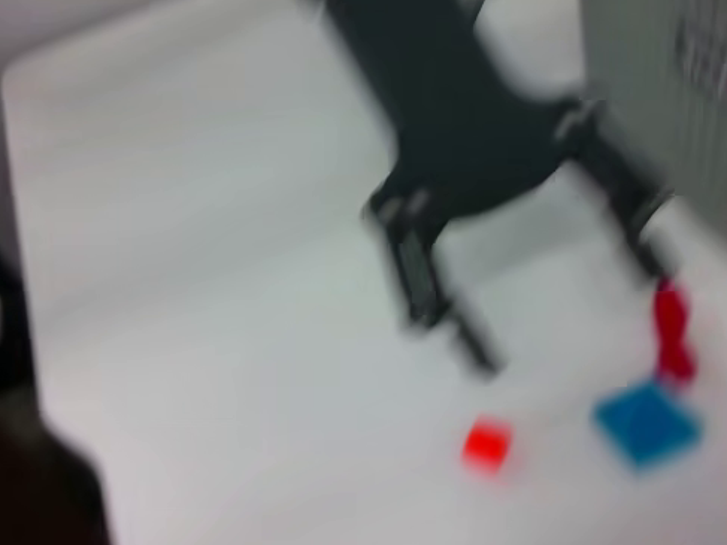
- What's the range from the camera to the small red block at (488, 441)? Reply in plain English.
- The small red block at (488, 441) has a depth from the camera of 38.7 cm.
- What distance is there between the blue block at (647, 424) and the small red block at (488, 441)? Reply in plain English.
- From the blue block at (647, 424) to the small red block at (488, 441) it is 6.5 cm.
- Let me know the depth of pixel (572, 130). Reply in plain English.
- The z-distance from the camera to pixel (572, 130) is 35.6 cm.
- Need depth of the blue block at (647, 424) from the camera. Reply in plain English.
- The z-distance from the camera to the blue block at (647, 424) is 37.5 cm.
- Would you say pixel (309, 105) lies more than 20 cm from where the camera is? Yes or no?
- yes
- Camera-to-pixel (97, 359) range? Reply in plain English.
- Looking through the camera, pixel (97, 359) is about 49.2 cm away.
